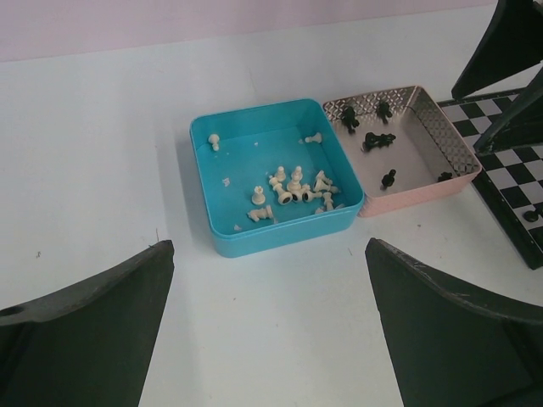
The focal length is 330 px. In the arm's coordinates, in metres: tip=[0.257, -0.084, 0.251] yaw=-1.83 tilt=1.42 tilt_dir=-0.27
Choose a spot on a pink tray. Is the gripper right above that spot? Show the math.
Pink tray: pixel (428, 147)
Going straight down, the gripper lands at: (264, 338)
Gap right in the image ~ 0.247 m
Gap up in the image ~ 0.269 m
Image right, in the arm's axes = (cos(yaw), sin(yaw)) = (cos(-1.83), sin(-1.83)) = (-0.256, -0.967)
Image up, in the arm's axes = (-sin(yaw), cos(yaw)) = (0.967, -0.256)
Move = gap right * image right + gap up * image up = 0.247 * (-0.256, -0.967) + 0.269 * (0.967, -0.256) = (0.197, -0.308) m
New position = tip + move = (0.257, -0.084) + (0.197, -0.308) = (0.454, -0.392) m
Length of the move = sqrt(0.197**2 + (-0.308)**2) = 0.366 m
Lined up (within 0.02 m)? 0.366 >= 0.02, so no
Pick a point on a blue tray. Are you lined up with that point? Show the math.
Blue tray: pixel (263, 137)
Going straight down, the gripper lands at: (264, 338)
Gap right in the image ~ -0.003 m
Gap up in the image ~ 0.282 m
Image right, in the arm's axes = (cos(yaw), sin(yaw)) = (cos(-1.83), sin(-1.83)) = (-0.256, -0.967)
Image up, in the arm's axes = (-sin(yaw), cos(yaw)) = (0.967, -0.256)
Move = gap right * image right + gap up * image up = -0.003 * (-0.256, -0.967) + 0.282 * (0.967, -0.256) = (0.273, -0.069) m
New position = tip + move = (0.257, -0.084) + (0.273, -0.069) = (0.530, -0.153) m
Length of the move = sqrt(0.273**2 + (-0.069)**2) = 0.282 m
Lined up (within 0.02 m)? 0.282 >= 0.02, so no
